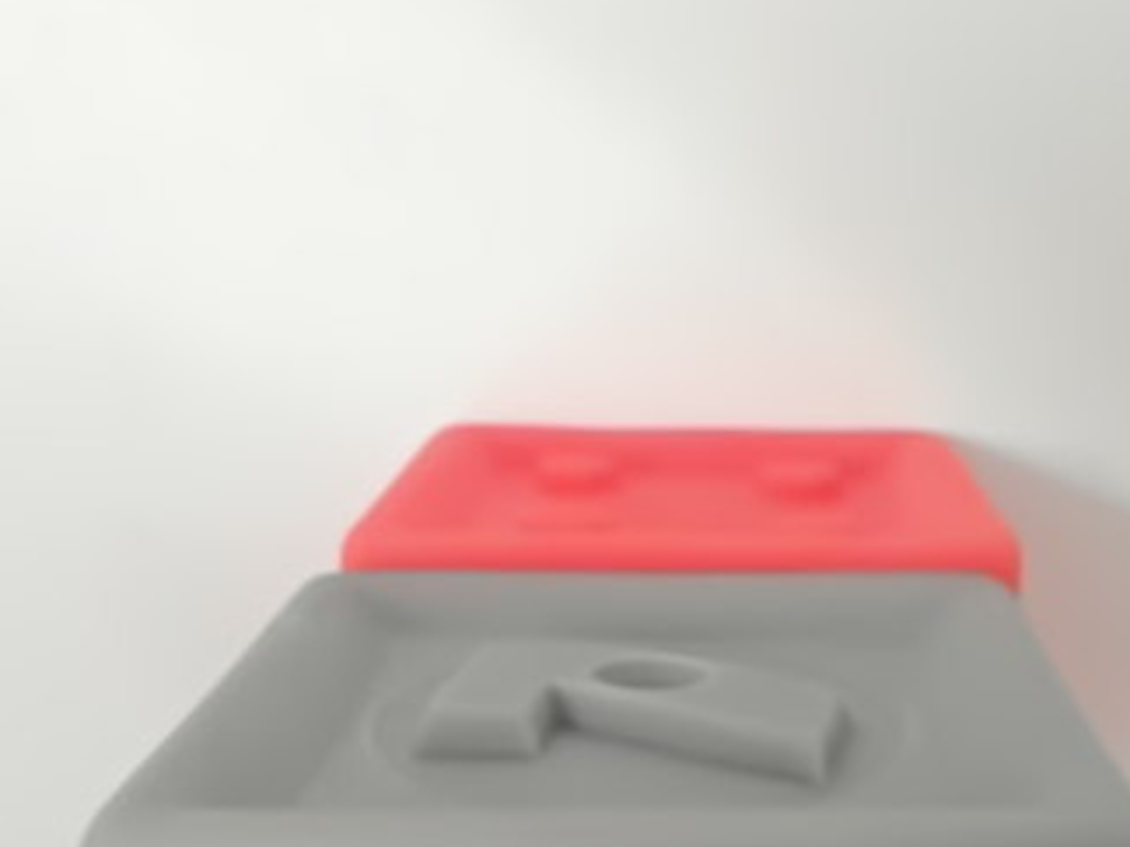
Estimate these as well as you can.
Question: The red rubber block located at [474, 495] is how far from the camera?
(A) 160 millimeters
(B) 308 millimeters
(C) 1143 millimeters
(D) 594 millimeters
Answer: (A) 160 millimeters

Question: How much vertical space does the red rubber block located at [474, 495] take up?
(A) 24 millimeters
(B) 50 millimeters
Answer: (B) 50 millimeters

